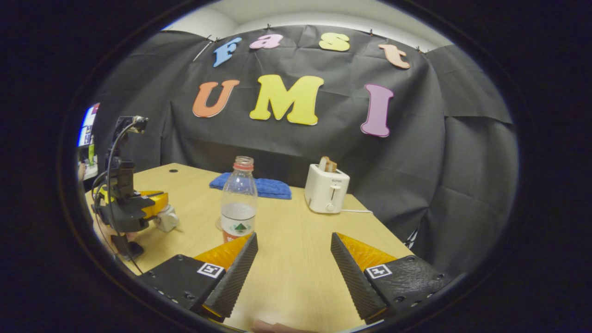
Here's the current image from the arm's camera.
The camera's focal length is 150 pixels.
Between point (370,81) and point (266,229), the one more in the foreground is point (266,229).
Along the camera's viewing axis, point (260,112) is 71 centimeters out.
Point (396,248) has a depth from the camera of 29 centimeters.
